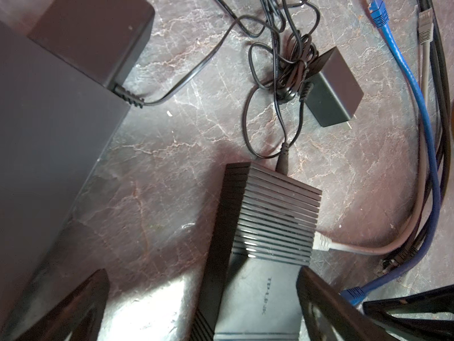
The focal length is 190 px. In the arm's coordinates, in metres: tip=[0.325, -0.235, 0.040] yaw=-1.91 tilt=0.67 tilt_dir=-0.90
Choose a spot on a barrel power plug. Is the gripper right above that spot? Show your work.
Barrel power plug: at (283, 160)
Going straight down, the gripper lands at: (181, 258)
Gap right in the picture ≈ 0.072 m
Gap up in the picture ≈ 0.060 m
Picture right, in the arm's axes = (cos(yaw), sin(yaw)) = (cos(-1.91), sin(-1.91)) = (-0.333, -0.943)
Picture up, in the arm's axes = (-sin(yaw), cos(yaw)) = (0.943, -0.333)
Move = gap right * picture right + gap up * picture up = 0.072 * (-0.333, -0.943) + 0.060 * (0.943, -0.333) = (0.033, -0.088) m
Target = tip + move = (0.325, -0.235) + (0.033, -0.088) = (0.358, -0.323) m
Distance to move = sqrt(0.033^2 + (-0.088)^2) = 0.094 m
Lined up (within 0.02 m)? 0.094 >= 0.02, so no
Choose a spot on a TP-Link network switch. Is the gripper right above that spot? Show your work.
TP-Link network switch: at (271, 218)
Going straight down, the gripper lands at: (181, 258)
Gap right in the picture ≈ 0.052 m
Gap up in the picture ≈ 0.024 m
Picture right, in the arm's axes = (cos(yaw), sin(yaw)) = (cos(-1.91), sin(-1.91)) = (-0.333, -0.943)
Picture up, in the arm's axes = (-sin(yaw), cos(yaw)) = (0.943, -0.333)
Move = gap right * picture right + gap up * picture up = 0.052 * (-0.333, -0.943) + 0.024 * (0.943, -0.333) = (0.005, -0.057) m
Target = tip + move = (0.325, -0.235) + (0.005, -0.057) = (0.330, -0.292) m
Distance to move = sqrt(0.005^2 + (-0.057)^2) = 0.057 m
Lined up (within 0.02 m)? 0.057 >= 0.02, so no
